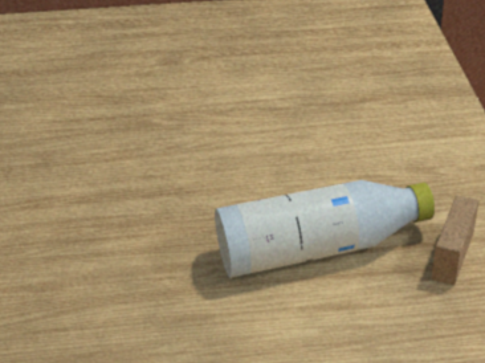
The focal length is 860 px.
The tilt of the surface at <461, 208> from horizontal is 0 degrees.
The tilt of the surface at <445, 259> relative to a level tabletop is 90 degrees.
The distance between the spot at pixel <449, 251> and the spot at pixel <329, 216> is 4 in.
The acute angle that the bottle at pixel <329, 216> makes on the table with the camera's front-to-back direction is 78 degrees.
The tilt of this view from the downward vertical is 53 degrees.
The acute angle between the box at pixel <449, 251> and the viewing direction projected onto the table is 26 degrees.
